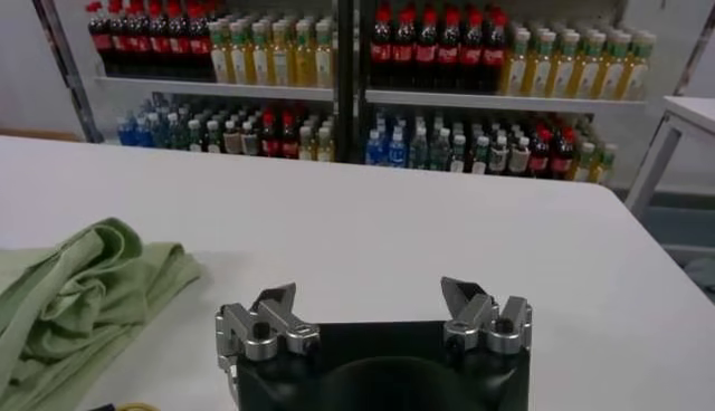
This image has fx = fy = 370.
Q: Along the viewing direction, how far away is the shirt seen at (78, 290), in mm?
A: 268
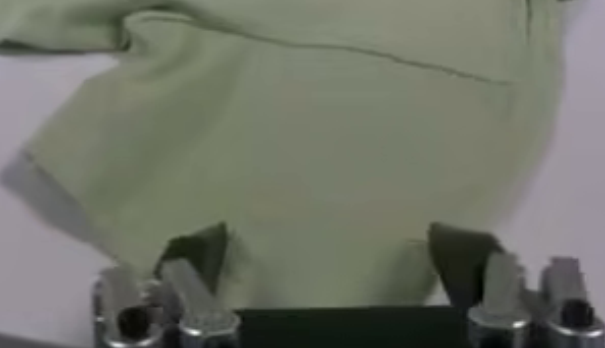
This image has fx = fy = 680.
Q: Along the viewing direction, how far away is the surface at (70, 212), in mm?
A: 274
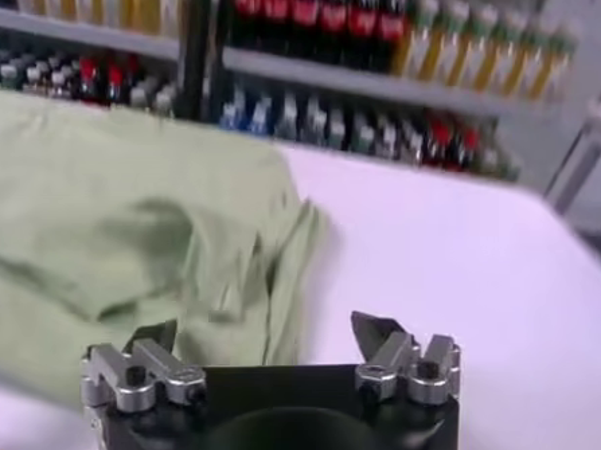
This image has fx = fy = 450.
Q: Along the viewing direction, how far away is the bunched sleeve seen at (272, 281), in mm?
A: 296
